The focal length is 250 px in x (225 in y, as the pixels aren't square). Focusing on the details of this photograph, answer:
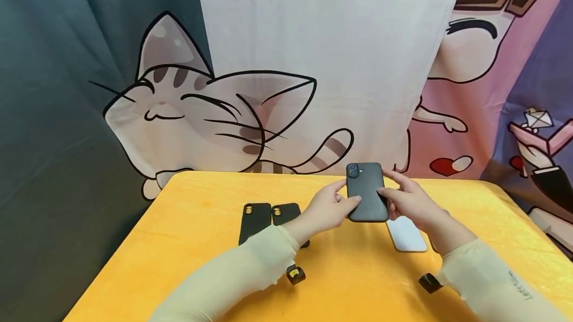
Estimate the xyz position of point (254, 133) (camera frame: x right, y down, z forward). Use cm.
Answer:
(-9.4, -8.7, 73.5)

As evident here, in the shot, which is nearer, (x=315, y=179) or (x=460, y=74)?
(x=460, y=74)

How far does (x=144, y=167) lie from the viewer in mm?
681

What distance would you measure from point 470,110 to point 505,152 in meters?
0.167

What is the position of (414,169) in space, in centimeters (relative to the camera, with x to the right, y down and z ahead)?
(38.9, 3.0, 76.0)

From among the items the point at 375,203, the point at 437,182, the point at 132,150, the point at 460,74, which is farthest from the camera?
the point at 437,182

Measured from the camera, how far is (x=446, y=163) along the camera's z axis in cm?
74.0

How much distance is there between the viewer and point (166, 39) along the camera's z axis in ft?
1.977

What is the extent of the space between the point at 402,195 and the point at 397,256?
0.197 metres

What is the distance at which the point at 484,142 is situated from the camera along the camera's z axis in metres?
0.672

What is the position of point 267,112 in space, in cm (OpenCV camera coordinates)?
(-5.2, -14.3, 67.7)

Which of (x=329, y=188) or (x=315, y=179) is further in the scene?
(x=315, y=179)

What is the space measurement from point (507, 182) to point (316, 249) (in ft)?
1.954

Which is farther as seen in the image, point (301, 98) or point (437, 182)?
point (437, 182)

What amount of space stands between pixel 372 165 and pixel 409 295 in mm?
289

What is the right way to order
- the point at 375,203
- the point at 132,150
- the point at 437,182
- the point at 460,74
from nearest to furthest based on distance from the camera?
the point at 375,203, the point at 460,74, the point at 132,150, the point at 437,182

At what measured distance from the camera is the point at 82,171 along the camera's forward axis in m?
0.515

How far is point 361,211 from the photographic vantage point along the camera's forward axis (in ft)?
1.552

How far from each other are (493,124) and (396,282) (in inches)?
19.33

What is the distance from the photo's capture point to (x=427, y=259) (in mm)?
535

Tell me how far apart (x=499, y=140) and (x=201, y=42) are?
2.577 feet

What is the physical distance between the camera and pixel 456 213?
2.114 feet

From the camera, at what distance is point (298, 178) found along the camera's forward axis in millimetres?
794
